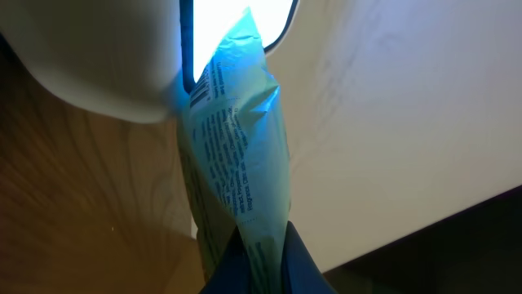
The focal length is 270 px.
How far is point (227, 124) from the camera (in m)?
0.086
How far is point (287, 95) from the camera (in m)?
0.259
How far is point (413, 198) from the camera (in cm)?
31.2
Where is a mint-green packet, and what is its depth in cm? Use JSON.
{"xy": [231, 133], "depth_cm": 8.4}
